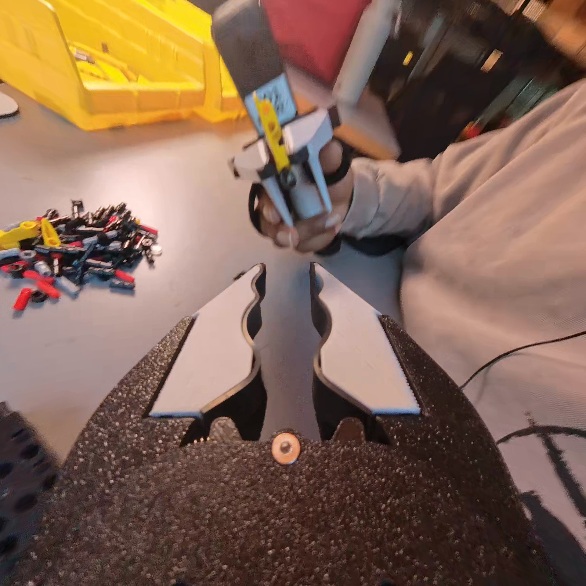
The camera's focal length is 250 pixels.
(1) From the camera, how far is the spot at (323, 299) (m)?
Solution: I'd say 0.105 m.
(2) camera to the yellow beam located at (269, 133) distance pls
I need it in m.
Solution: Roughly 0.117 m.
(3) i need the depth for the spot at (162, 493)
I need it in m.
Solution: It's 0.045 m away.
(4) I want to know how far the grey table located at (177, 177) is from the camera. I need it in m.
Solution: It's roughly 0.306 m from the lens.
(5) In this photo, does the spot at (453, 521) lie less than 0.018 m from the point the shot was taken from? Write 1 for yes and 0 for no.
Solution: 0
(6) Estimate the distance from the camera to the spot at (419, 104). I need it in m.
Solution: The depth is 1.118 m.
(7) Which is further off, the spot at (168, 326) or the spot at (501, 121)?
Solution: I'd go with the spot at (501, 121).
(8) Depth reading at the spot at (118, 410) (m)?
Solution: Roughly 0.063 m.
